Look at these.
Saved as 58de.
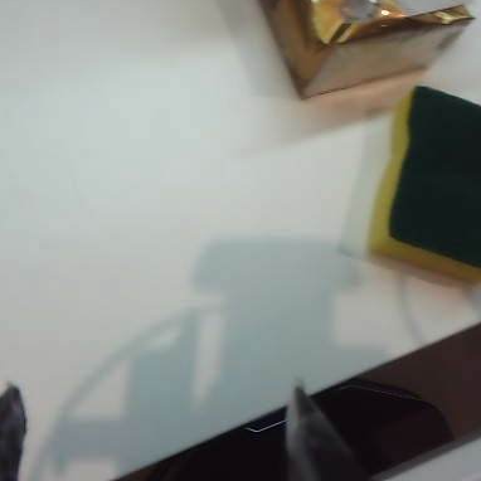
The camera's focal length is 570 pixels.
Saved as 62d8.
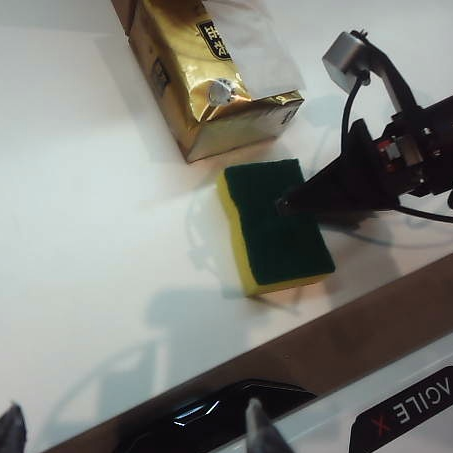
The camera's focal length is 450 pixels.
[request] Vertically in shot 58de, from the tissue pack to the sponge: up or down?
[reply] Down.
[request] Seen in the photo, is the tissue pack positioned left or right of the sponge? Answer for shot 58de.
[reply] Left.
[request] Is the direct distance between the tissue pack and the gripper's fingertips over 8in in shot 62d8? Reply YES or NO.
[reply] YES.
